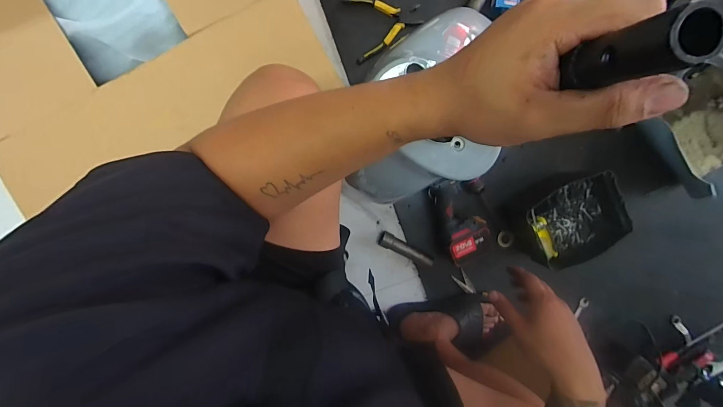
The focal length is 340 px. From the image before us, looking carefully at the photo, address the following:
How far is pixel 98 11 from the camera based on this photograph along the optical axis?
0.58 m

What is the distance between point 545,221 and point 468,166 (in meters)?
0.45

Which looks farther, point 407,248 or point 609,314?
point 609,314

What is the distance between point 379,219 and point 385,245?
2.89 inches

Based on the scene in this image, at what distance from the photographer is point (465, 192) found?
90.4 centimetres

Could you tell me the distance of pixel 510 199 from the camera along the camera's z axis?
94.1cm

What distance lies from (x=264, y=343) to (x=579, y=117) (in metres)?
0.22

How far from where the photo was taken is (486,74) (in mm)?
197

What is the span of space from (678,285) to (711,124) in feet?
1.57

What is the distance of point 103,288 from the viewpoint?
0.17 m

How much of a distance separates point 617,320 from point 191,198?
3.969 ft

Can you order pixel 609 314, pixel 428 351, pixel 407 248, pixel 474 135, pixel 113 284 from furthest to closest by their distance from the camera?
pixel 609 314
pixel 407 248
pixel 428 351
pixel 474 135
pixel 113 284

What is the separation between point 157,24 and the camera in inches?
22.99

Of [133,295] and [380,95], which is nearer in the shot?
[133,295]

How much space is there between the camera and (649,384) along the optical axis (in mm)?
883

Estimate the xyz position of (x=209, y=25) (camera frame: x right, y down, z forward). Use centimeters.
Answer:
(-25.6, -30.1, 57.7)

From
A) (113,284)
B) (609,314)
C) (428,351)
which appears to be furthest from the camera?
(609,314)

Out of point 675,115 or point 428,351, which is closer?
point 428,351

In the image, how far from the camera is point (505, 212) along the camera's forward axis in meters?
0.94

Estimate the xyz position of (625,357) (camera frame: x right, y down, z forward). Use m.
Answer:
(0.721, 0.419, 0.930)

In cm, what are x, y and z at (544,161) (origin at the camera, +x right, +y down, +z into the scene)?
(49.1, -11.4, 91.6)

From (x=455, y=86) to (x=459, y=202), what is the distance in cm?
71.4

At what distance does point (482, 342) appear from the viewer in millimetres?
898
